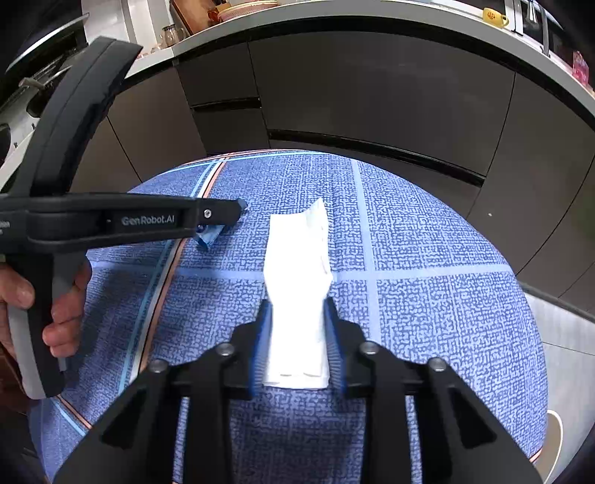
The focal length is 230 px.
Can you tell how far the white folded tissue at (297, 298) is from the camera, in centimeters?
12.5
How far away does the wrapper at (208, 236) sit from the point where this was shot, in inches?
6.3
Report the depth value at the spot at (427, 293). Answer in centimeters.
12.3
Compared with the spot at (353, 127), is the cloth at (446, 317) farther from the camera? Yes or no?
no
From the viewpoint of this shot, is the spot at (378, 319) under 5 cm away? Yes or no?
no
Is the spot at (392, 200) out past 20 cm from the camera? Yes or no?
no
